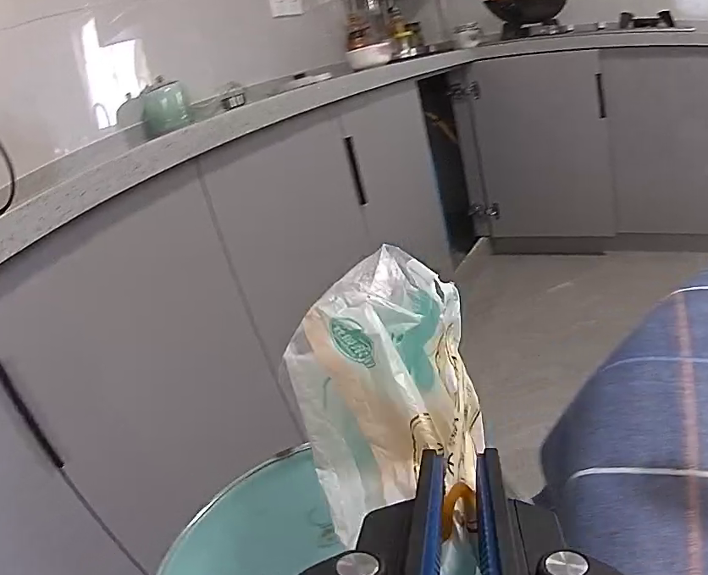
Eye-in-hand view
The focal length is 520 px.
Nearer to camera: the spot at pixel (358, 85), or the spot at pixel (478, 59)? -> The spot at pixel (358, 85)
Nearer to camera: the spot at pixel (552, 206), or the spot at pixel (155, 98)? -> The spot at pixel (155, 98)
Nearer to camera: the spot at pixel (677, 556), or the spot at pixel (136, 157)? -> The spot at pixel (677, 556)
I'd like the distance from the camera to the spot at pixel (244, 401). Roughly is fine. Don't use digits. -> Eighty-four centimetres
